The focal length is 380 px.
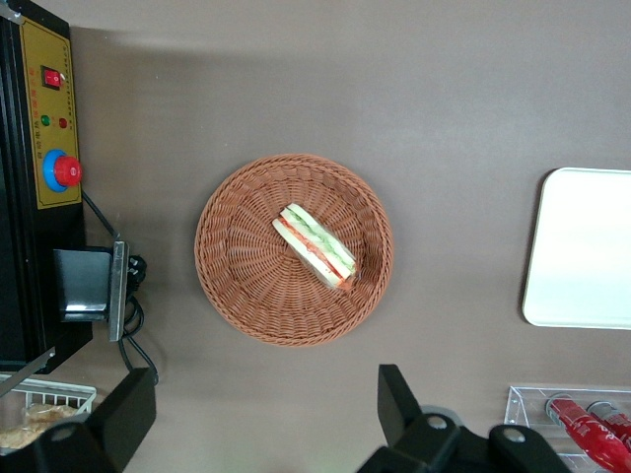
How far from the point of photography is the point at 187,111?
1.902 feet

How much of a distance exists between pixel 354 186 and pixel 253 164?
0.476ft

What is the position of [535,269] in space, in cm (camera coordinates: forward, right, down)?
(63.2, 36.1, 4.6)

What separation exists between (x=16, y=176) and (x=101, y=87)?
194 mm

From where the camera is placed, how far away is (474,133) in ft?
1.94

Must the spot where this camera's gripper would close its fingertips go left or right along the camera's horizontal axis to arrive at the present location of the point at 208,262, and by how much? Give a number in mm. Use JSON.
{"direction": "left", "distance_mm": 153}

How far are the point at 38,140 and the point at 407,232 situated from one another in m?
0.53

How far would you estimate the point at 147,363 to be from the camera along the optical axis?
25.84 inches

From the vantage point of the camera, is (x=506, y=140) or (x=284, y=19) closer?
(x=284, y=19)

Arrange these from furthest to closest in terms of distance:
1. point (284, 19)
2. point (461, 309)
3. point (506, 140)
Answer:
1. point (461, 309)
2. point (506, 140)
3. point (284, 19)

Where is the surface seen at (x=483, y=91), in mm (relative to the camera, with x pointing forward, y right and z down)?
(579, 252, -229)

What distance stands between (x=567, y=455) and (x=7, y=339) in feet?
3.06

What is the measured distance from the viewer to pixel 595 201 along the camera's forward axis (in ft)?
2.01

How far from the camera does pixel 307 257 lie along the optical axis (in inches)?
20.68

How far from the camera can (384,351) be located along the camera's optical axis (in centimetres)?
66.3

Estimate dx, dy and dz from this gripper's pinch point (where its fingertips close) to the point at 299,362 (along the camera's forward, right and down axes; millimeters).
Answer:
(501, -21, 157)

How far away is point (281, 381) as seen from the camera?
0.67 m

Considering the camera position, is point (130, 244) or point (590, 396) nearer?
point (130, 244)

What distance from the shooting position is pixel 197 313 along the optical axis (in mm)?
644

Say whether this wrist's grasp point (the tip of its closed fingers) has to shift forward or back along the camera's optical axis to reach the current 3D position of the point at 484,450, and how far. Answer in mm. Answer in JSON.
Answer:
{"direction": "back", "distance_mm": 64}

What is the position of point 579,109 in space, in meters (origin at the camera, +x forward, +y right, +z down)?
(0.586, 0.403, -0.204)

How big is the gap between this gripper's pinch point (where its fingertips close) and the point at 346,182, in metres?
0.41

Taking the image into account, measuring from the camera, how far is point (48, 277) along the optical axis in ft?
1.71

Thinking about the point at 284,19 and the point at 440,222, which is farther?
the point at 440,222

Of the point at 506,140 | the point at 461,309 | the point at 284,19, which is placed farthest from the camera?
the point at 461,309

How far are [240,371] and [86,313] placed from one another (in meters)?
0.26

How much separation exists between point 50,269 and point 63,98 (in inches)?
9.47
